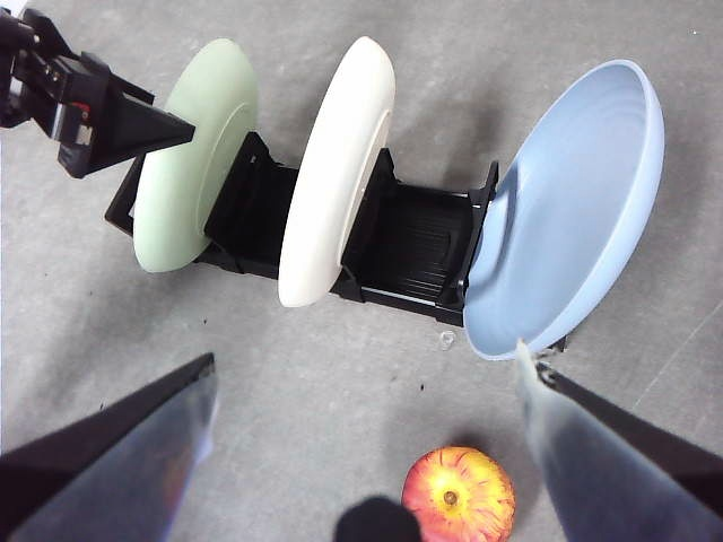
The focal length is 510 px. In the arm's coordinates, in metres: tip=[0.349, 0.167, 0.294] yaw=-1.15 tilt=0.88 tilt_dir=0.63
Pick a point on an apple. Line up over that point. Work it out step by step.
Apple: pixel (458, 491)
Going straight down, the gripper lands at: (451, 468)
Offset right in the image ≈ 0.003 m
Offset up in the image ≈ -0.013 m
Image right, in the arm's axes = (cos(yaw), sin(yaw)) = (cos(-1.15), sin(-1.15)) = (0.408, -0.913)
Image up, in the arm's axes = (-sin(yaw), cos(yaw)) = (0.913, 0.408)
Move = offset right × image right + offset up × image up = 0.003 × (0.408, -0.913) + (-0.013) × (0.913, 0.408) = (-0.011, -0.008) m
New position = tip + move = (0.349, 0.167) + (-0.011, -0.008) = (0.338, 0.159) m
Distance to move = √((-0.011)² + (-0.008)²) = 0.014 m
Lined up before moving (within 0.02 m)? 0.014 < 0.02, so yes
